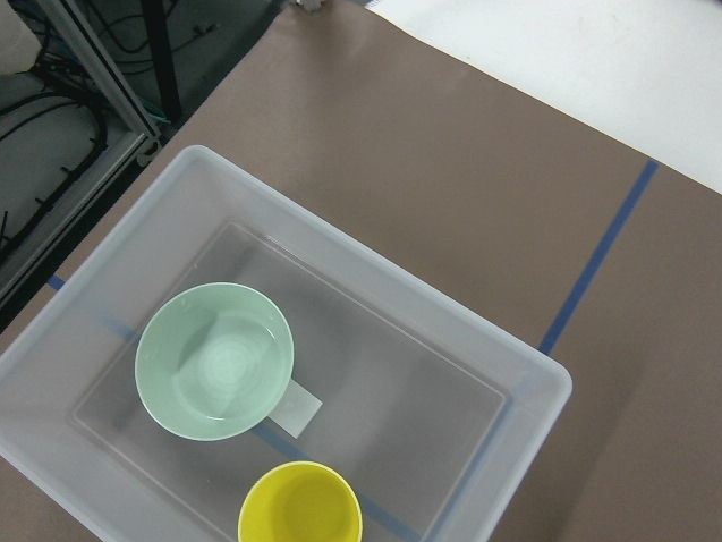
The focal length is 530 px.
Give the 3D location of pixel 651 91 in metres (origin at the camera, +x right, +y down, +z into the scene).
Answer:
(0.286, -0.177, 0.519)

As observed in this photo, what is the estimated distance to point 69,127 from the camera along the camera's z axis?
4.394ft

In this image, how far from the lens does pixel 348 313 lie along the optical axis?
0.452 m

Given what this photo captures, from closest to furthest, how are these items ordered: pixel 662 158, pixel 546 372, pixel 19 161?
pixel 546 372 → pixel 662 158 → pixel 19 161

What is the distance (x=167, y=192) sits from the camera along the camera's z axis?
0.398 m

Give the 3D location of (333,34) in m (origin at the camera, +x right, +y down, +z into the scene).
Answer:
(-0.028, -0.245, 0.547)

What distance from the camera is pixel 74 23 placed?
101.3 cm

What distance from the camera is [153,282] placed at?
44.5 centimetres

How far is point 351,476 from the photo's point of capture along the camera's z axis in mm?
410

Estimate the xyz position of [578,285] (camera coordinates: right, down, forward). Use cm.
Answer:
(18.8, 1.2, 45.5)

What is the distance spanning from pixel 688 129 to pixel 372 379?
15.14 inches

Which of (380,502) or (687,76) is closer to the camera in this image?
(380,502)

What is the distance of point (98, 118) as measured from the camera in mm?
1338

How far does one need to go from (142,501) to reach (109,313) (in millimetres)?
144

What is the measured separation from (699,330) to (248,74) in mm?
478

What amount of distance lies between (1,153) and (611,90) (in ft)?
4.588

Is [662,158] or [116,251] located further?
[662,158]

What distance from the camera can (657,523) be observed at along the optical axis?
0.393 metres

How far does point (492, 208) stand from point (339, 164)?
14.7 cm

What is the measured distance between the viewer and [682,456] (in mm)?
408

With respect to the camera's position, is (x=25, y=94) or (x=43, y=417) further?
(x=25, y=94)

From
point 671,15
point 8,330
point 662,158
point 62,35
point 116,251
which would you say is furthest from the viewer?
point 62,35

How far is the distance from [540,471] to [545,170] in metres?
0.264
